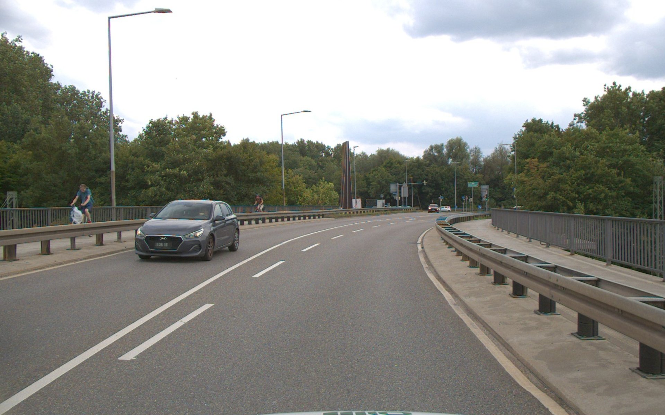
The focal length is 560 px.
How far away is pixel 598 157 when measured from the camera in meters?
58.1

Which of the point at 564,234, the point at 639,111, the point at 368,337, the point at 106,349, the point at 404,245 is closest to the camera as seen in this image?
the point at 106,349

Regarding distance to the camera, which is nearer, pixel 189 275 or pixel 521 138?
pixel 189 275

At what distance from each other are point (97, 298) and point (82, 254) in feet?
19.5

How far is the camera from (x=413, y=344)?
6099 millimetres

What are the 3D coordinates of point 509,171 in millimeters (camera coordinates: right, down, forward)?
(22855, -4145, 74371)

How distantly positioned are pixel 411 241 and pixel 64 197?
143 ft

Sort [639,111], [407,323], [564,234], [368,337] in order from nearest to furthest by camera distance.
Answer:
[368,337] < [407,323] < [564,234] < [639,111]

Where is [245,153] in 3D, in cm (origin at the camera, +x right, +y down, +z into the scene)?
(-802, -423, 4855)

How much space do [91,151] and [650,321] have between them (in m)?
56.7

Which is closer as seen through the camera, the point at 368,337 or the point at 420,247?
the point at 368,337

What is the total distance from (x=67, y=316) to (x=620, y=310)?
20.6 feet

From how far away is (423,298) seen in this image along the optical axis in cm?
910

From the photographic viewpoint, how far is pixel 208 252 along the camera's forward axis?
46.6ft

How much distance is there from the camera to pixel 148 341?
5843 millimetres

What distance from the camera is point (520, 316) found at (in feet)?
23.4

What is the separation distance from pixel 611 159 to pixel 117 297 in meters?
61.3

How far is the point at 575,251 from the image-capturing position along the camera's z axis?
14.1 meters

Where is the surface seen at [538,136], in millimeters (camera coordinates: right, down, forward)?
(27401, -8870, 76355)

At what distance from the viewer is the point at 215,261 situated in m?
13.4

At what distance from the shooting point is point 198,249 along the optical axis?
1379 centimetres

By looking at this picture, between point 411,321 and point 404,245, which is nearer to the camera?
point 411,321

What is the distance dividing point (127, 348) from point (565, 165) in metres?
60.5
